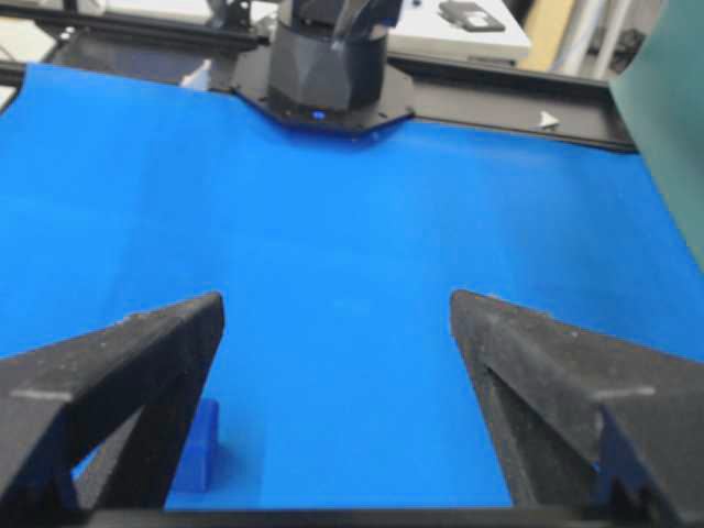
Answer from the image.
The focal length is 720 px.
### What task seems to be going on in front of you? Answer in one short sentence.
The open gripper seems to be getting ready to pick up a small blue block.

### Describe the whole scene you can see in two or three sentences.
Two dark gripper fingers reach in from the lower left and lower right, held apart over a bright blue surface, with a small blue block partly hidden behind the left one. At the far edge, a dark, round robot base is mounted on a black plate with angled corners. White and grey items sit behind it, and a pale green sheet-like surface rises on the right.

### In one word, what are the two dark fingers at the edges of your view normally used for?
Gripping

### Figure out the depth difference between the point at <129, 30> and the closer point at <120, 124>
16.1 cm.

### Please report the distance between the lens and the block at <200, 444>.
39.8 cm.

